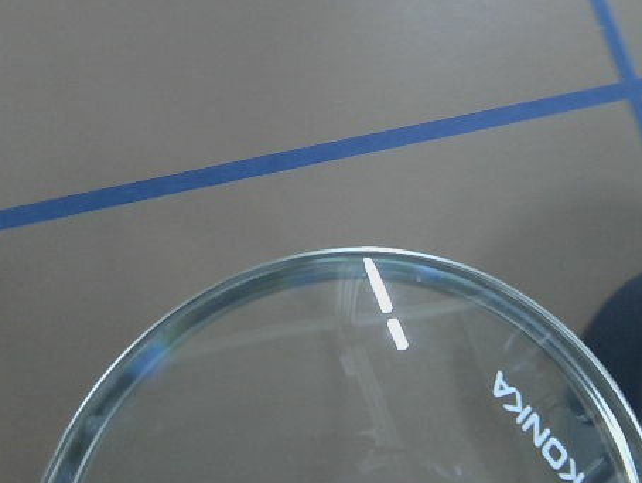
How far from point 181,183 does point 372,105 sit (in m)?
0.108

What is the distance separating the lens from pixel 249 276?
0.210 metres

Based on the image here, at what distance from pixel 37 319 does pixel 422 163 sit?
8.11 inches

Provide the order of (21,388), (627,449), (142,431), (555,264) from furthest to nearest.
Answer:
(555,264), (21,388), (142,431), (627,449)

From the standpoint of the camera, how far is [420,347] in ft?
0.734

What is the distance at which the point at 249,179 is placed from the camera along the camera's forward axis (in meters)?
0.339

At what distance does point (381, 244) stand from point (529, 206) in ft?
0.271

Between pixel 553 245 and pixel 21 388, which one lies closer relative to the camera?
pixel 21 388

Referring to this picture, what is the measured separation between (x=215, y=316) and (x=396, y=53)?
20.7cm

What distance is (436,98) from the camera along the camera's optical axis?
0.351 metres

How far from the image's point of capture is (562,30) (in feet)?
1.184

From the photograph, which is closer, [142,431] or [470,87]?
[142,431]

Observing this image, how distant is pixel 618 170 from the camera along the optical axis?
1.147ft

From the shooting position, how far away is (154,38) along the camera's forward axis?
34.9 centimetres

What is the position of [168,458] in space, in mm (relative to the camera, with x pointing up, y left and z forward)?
(-74, 52, 232)

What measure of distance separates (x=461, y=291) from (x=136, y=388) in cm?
10.6

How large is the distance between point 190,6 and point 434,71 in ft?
0.451

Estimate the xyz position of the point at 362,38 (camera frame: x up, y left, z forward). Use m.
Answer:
(0.111, -0.023, 0.354)

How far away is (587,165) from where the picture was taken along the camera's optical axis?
34.9 centimetres

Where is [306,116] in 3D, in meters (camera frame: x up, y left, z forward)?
(0.066, 0.008, 0.346)

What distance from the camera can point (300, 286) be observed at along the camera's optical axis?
219 millimetres

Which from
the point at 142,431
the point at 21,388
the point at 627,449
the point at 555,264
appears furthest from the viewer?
the point at 555,264

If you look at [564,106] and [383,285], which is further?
[564,106]
